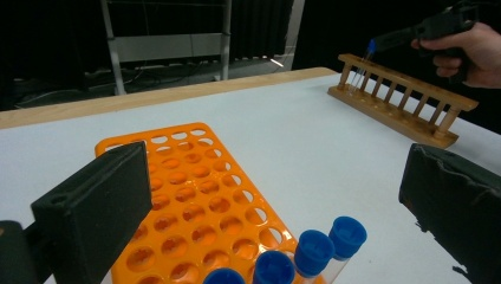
Is it the blue cap at (316, 251) or the wooden rack at (430, 133) that's farther from the camera?
The wooden rack.
will need to grip the wooden rack at (430, 133), how wide is it
(Unit: centimeters)
8.9 centimetres.
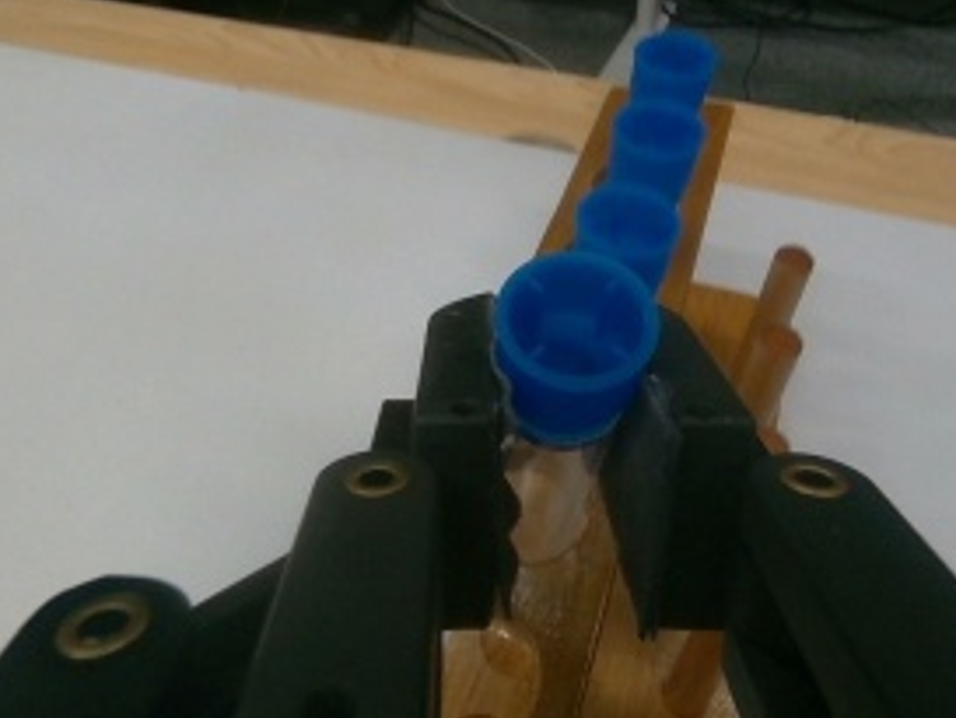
will need to grip the blue cap at (576, 306), how wide is it
(Unit: centimeters)
1.7 centimetres.
